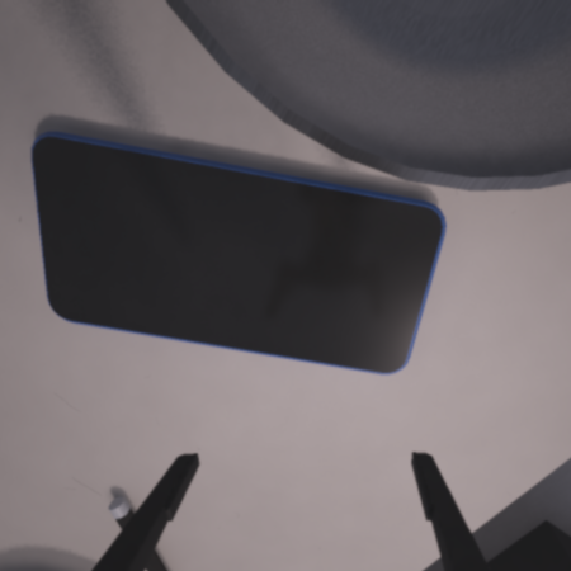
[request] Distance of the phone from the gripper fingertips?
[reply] 8.1 cm
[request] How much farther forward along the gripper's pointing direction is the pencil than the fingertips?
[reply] 5.9 cm
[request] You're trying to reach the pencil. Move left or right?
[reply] Left
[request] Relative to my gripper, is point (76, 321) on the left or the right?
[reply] Left
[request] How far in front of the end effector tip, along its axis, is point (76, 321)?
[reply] 5.8 cm
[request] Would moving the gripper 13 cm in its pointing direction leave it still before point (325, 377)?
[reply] Nope
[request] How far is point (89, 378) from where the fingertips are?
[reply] 13.1 cm
